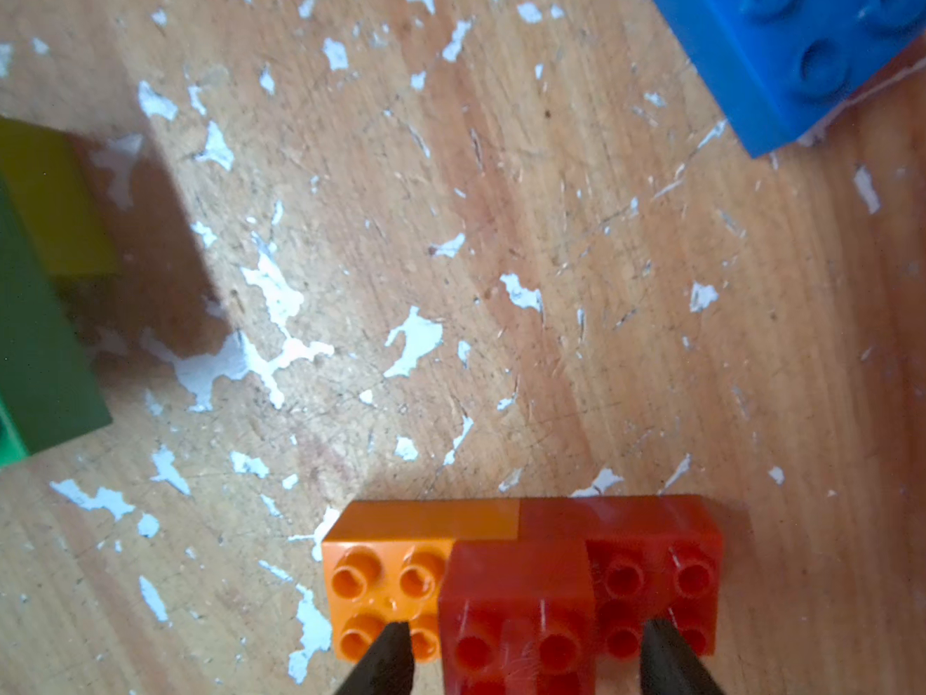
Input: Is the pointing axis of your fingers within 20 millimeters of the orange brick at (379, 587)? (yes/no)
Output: No.
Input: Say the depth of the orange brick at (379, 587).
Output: Somewhere near 115 millimeters.
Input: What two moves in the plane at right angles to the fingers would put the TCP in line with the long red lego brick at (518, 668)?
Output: 3 millimeters left and 4 millimeters down should do it.
